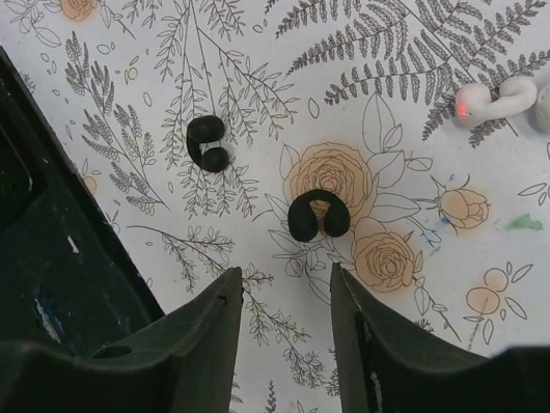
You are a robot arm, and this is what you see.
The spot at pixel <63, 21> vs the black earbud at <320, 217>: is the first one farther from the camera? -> Yep
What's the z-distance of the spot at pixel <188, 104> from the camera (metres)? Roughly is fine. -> It's roughly 0.21 metres from the lens.
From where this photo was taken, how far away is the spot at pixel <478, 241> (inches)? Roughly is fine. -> It's 6 inches away.
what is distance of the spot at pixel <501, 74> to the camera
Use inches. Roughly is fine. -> 6 inches from the camera.
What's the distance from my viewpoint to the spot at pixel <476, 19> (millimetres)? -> Estimated at 159 millimetres.
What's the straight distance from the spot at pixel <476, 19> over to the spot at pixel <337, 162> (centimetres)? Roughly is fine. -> 8 centimetres
